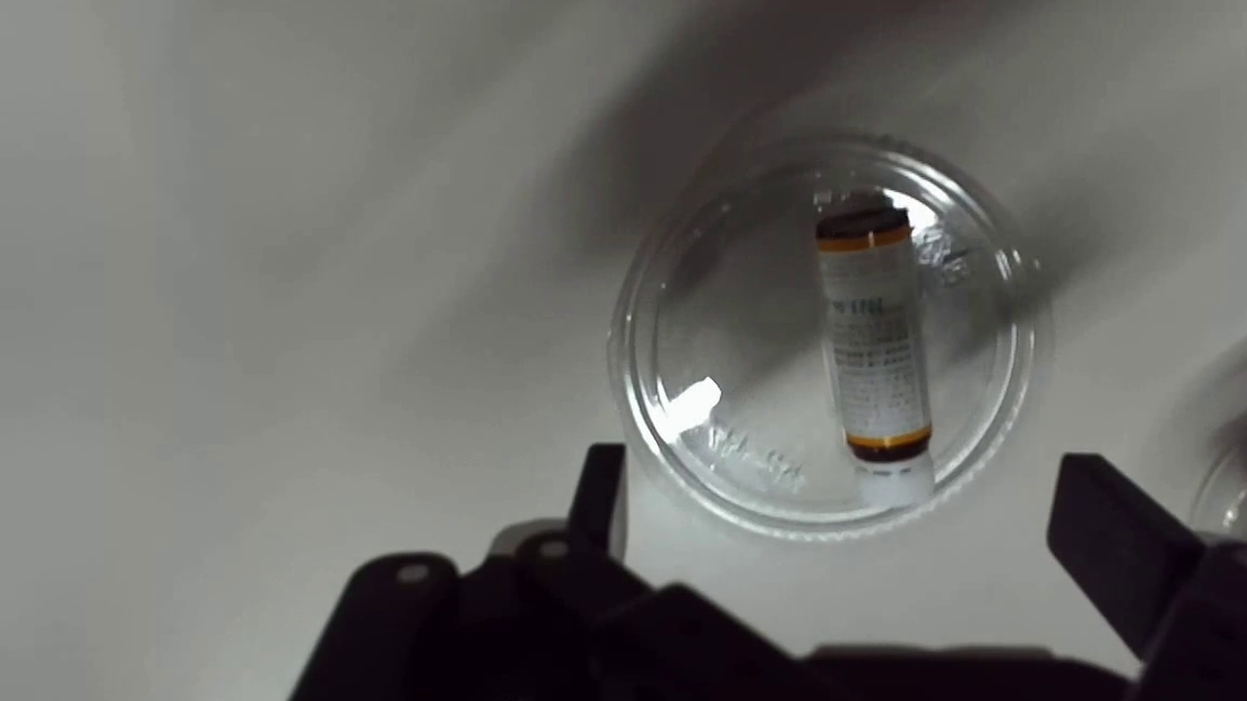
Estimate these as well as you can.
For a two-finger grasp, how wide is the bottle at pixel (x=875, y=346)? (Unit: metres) 0.026
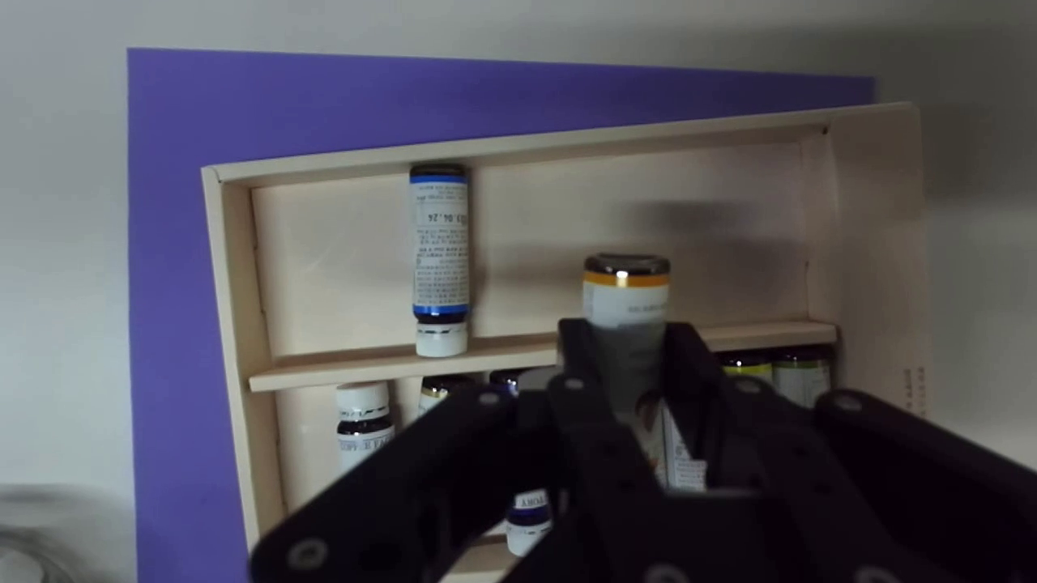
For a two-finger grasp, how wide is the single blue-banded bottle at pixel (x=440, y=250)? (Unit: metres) 0.022
